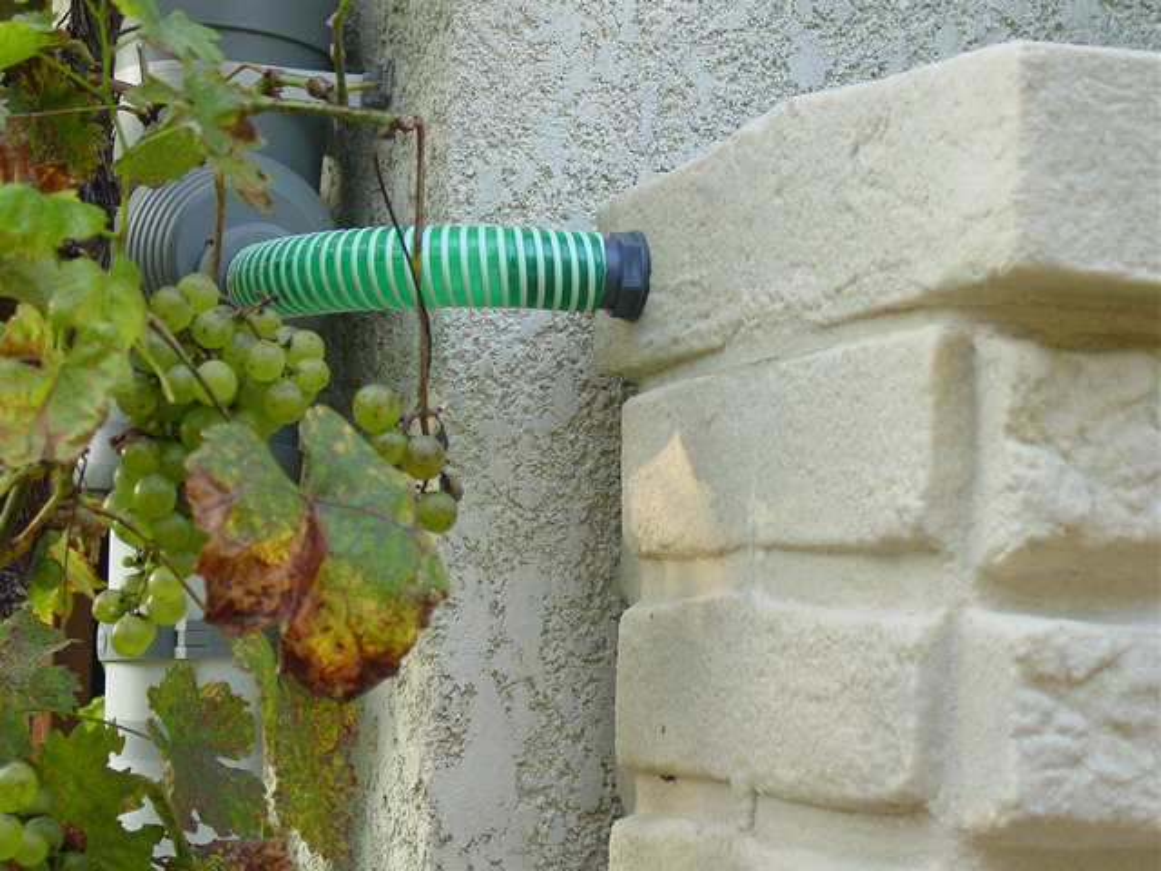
<question>In terms of distance to the camera, which is greater: the green striped hose at (445,271) or the diseased spotted leaf at (360,567)?
a: the diseased spotted leaf b: the green striped hose</question>
<answer>b</answer>
<question>open gripper how much for the green striped hose at (445,271)?
a: 1.5 inches b: 2.2 inches</question>
<answer>a</answer>
<question>Measure the bunch of green grapes at (176,427) for me, longest side.
a: 5.6 inches b: 3.7 inches</question>
<answer>a</answer>
<question>Please compare the bunch of green grapes at (176,427) and the black hose connector at (626,274) and say which is nearer to the camera.
a: the bunch of green grapes b: the black hose connector</question>
<answer>a</answer>
<question>Work out how long the vine stem at (414,256) is.
a: 5.1 inches b: 12.9 inches c: 3.2 inches d: 8.1 inches</question>
<answer>a</answer>
<question>Give me the longest visible dimension of the black hose connector at (626,274).
a: 3.0 inches b: 1.8 inches</question>
<answer>b</answer>
